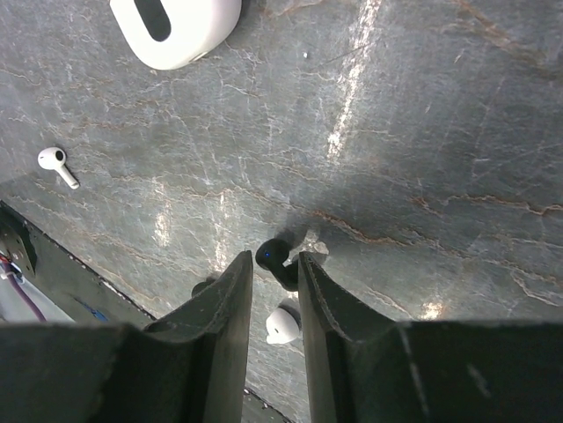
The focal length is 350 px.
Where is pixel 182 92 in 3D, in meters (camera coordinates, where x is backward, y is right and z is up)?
(-0.155, -0.044, 0.054)

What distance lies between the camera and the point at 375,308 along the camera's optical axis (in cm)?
15.0

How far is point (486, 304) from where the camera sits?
4.78 inches

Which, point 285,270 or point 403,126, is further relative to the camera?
point 285,270

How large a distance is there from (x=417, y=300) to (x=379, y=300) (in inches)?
0.63

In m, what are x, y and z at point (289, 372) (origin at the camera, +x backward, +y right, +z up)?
(-0.208, 0.006, -0.097)

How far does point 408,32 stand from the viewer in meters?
0.10

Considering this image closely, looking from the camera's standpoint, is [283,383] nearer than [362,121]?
No

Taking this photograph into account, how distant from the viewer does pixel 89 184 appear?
0.791 ft

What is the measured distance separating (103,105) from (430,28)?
0.563 feet

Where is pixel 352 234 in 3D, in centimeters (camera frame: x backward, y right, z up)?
(-14.0, 2.9, -0.9)

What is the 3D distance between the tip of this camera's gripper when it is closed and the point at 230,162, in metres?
0.05

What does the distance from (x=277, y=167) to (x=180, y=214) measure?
0.259 feet

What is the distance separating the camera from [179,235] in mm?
207

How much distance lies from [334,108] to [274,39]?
1.28 inches

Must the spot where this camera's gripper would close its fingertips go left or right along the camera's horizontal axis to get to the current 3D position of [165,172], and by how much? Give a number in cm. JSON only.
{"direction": "left", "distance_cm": 6.0}

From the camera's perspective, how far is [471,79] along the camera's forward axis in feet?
0.31

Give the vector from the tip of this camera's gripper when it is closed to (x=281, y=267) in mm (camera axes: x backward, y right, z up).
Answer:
(-8, 2, -4)

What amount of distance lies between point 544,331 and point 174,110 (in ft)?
0.53

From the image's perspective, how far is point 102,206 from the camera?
0.801ft

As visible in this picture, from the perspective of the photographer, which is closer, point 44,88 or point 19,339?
point 19,339

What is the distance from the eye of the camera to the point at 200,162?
0.556 ft

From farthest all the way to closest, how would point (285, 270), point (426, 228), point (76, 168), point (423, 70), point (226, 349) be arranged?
point (76, 168) > point (285, 270) > point (426, 228) > point (423, 70) > point (226, 349)

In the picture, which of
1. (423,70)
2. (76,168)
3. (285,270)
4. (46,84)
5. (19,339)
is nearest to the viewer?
(19,339)

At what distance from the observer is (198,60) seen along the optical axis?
14.3 centimetres

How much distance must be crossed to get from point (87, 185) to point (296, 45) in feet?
0.63

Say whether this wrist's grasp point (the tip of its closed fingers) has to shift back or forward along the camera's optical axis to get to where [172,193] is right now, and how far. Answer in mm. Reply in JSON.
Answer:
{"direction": "forward", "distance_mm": 43}
